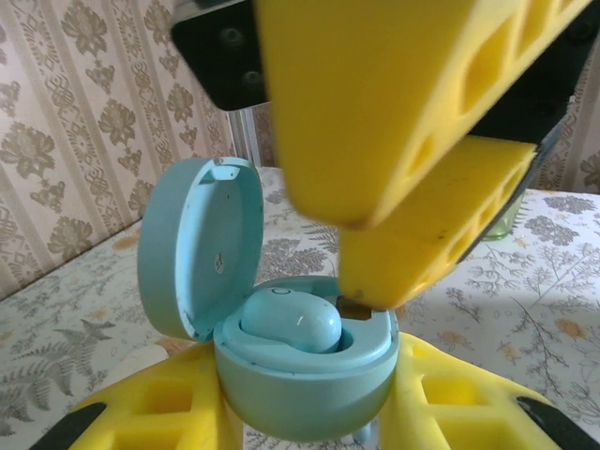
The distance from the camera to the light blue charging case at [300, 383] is 6 cm.
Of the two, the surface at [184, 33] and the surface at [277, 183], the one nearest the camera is the surface at [184, 33].
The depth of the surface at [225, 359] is 7 cm.
